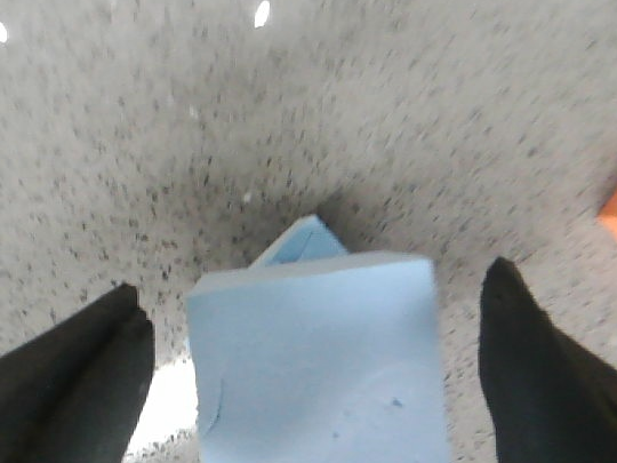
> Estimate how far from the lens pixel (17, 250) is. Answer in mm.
Maybe 234 millimeters.
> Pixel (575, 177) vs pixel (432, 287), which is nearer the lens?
pixel (432, 287)
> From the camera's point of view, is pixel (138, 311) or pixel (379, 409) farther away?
Pixel (379, 409) is farther.
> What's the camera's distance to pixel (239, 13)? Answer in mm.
I'd say 242 millimeters.
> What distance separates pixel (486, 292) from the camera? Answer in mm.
Depth: 111 millimeters.
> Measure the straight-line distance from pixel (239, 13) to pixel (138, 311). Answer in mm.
Close to 178 millimeters.
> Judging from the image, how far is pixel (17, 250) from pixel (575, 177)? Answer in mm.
Straight line: 244 millimeters.
